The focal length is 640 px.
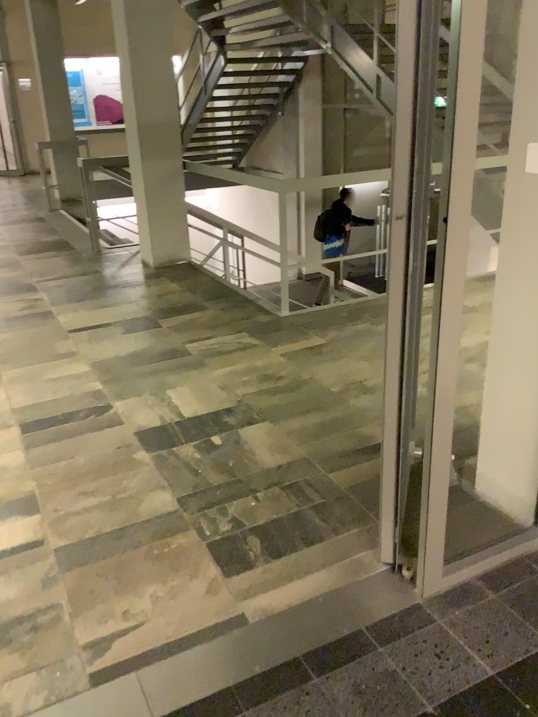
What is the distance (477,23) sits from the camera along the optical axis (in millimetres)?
1304

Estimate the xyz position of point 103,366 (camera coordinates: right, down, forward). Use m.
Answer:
(-0.94, 0.05, 3.63)

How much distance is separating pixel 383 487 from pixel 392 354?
1.41ft

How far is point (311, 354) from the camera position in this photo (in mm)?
3681

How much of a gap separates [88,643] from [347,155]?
3.54 metres

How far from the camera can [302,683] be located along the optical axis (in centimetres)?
164

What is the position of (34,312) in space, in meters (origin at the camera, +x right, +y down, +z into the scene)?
(-1.69, -0.33, 4.58)

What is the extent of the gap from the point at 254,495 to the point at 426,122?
4.84ft

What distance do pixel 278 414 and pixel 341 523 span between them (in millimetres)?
865

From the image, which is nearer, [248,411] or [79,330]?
[248,411]

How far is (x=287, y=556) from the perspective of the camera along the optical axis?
209 cm

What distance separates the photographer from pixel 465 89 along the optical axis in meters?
1.34

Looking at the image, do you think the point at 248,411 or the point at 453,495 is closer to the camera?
the point at 453,495

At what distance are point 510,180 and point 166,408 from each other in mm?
2003

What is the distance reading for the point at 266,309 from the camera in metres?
4.54

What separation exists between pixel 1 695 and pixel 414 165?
168 centimetres

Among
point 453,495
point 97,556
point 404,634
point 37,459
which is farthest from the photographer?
point 37,459

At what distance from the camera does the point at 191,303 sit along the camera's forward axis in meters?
4.69

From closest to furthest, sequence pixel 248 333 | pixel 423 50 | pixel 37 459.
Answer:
1. pixel 423 50
2. pixel 37 459
3. pixel 248 333

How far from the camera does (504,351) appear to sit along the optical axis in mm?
1778

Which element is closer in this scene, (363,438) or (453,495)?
(453,495)

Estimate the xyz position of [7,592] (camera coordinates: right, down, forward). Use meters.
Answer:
(-0.81, 0.72, 1.98)

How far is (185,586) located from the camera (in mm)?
1978
